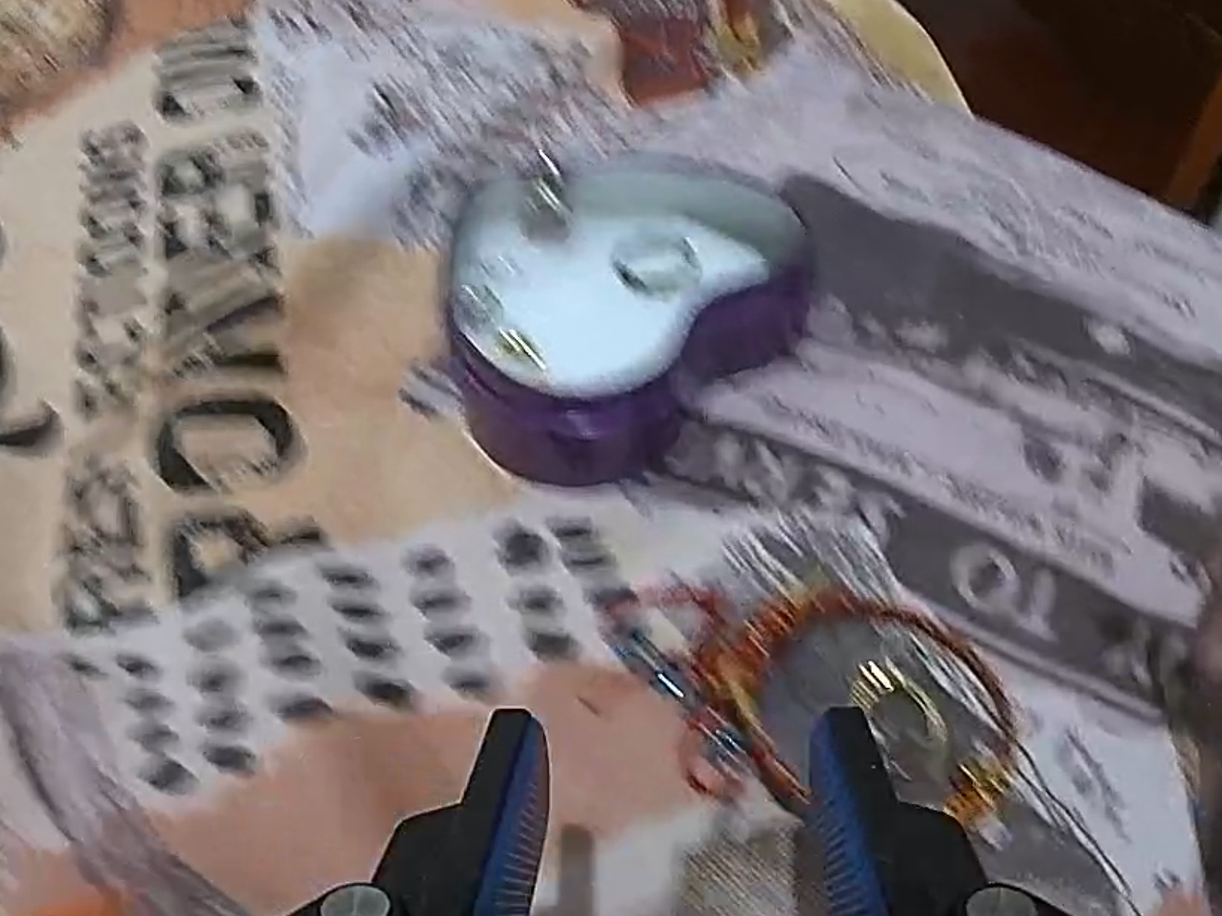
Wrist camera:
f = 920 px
the small purple-rimmed tin box at pixel [609, 288] span across:
3.7 in
more distant of the newspaper-print blanket at pixel [103, 572] / the small purple-rimmed tin box at pixel [609, 288]:
the small purple-rimmed tin box
